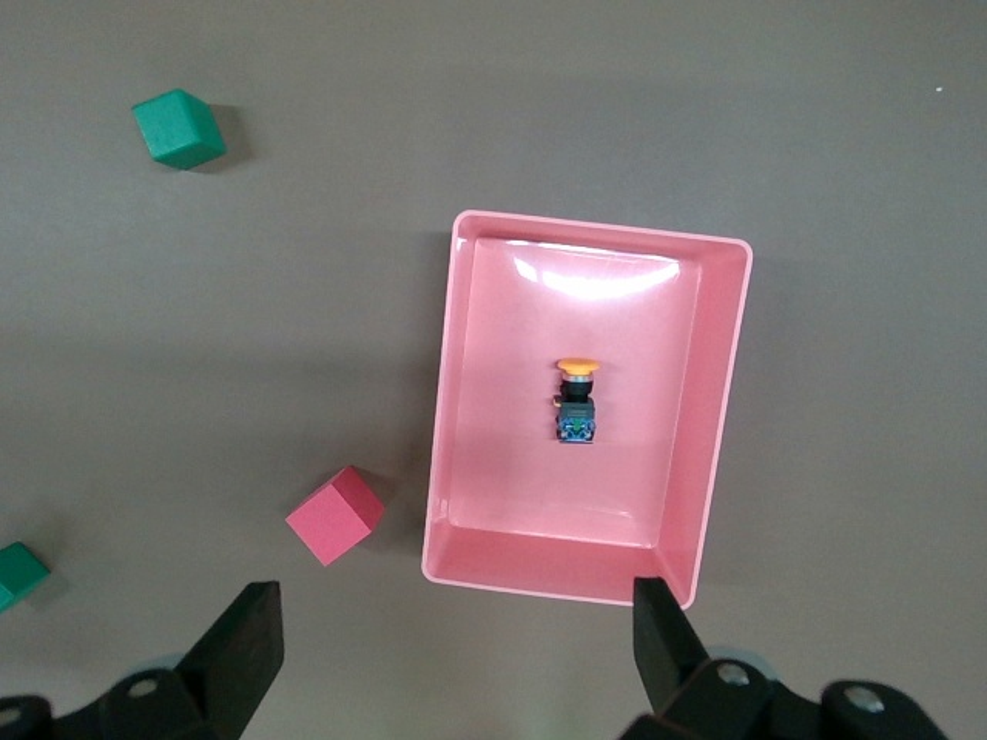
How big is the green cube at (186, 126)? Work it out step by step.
Actual size: about 6.4 cm
Endpoints: (147, 143), (213, 116)
Size in the image = sqrt((213 - 147)^2 + (143 - 116)^2) = 71 px
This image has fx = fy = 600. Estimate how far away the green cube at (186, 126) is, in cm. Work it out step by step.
Distance from the camera = focal length * actual size / size in the image = 600 * 6.4 / 71 = 54.1 cm
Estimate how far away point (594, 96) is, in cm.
54.9
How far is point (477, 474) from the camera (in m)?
0.611
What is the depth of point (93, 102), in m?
0.570
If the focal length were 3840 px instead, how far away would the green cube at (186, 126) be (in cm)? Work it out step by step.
Distance from the camera = focal length * actual size / size in the image = 3840 * 6.4 / 71 = 346.1 cm
